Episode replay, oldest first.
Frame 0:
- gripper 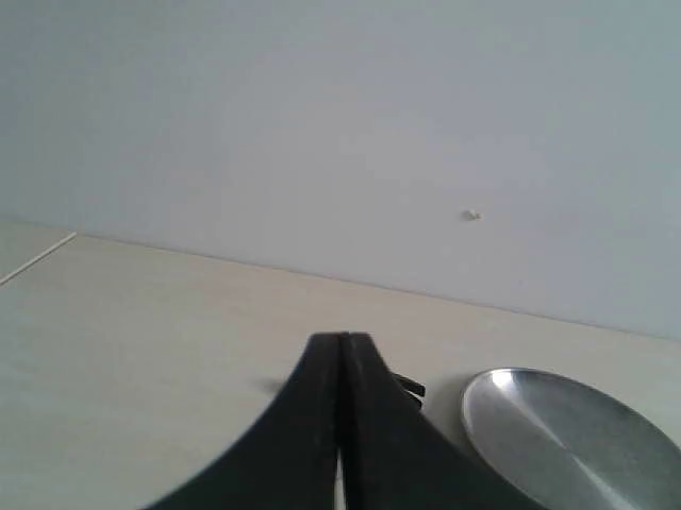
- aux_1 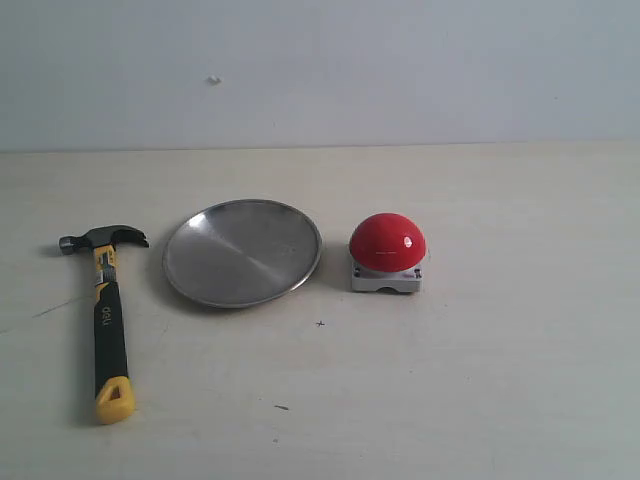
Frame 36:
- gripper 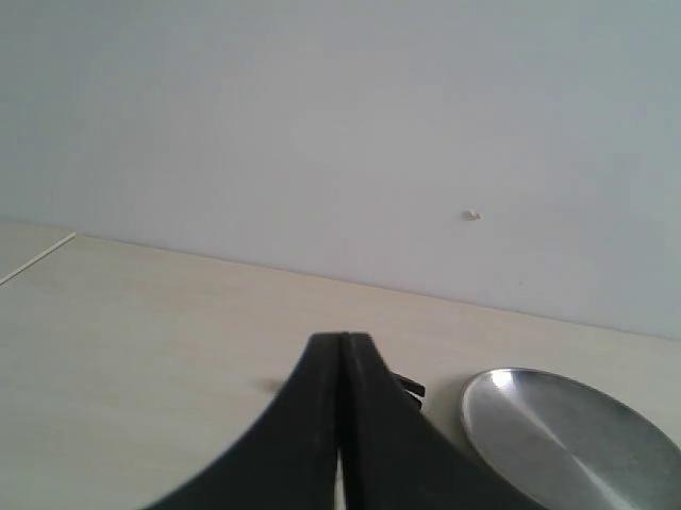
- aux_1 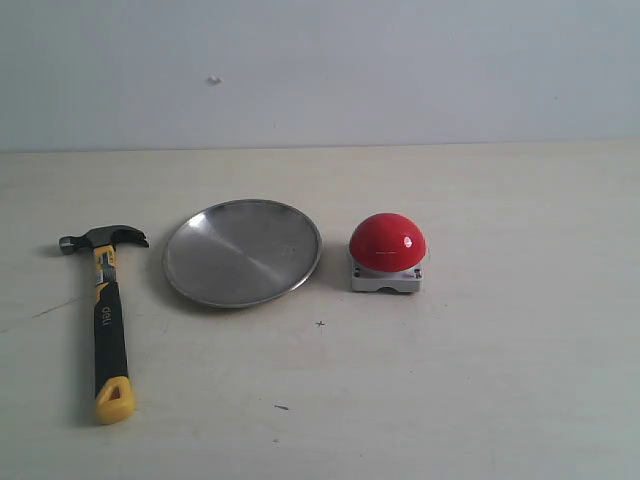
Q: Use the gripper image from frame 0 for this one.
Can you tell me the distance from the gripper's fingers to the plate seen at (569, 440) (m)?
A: ~0.444 meters
